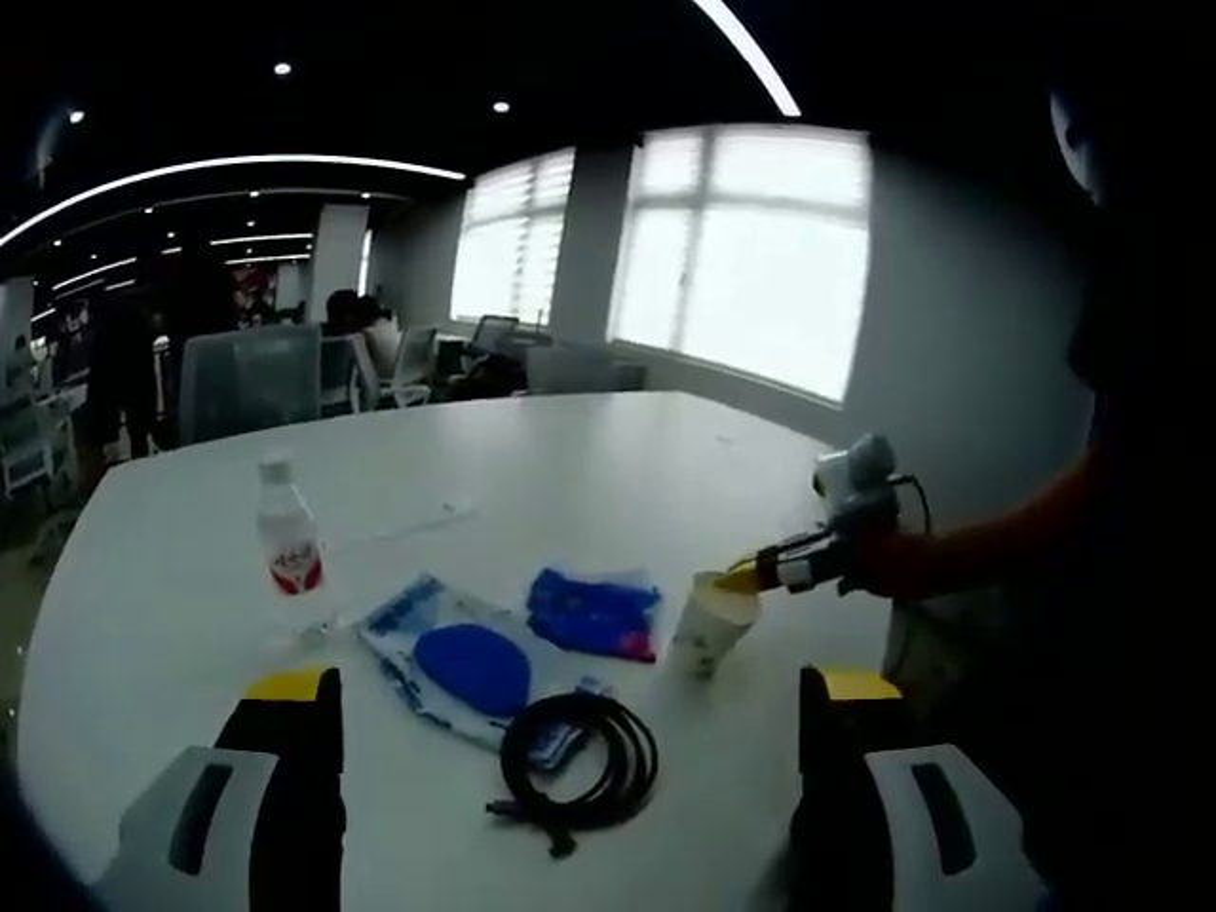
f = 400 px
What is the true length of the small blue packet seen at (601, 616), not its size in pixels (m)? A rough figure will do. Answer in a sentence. At full length, the small blue packet seen at (601, 616) measures close to 0.12 m.
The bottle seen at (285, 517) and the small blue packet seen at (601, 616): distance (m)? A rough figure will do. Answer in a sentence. The bottle seen at (285, 517) and the small blue packet seen at (601, 616) sit about 0.30 m from each other.
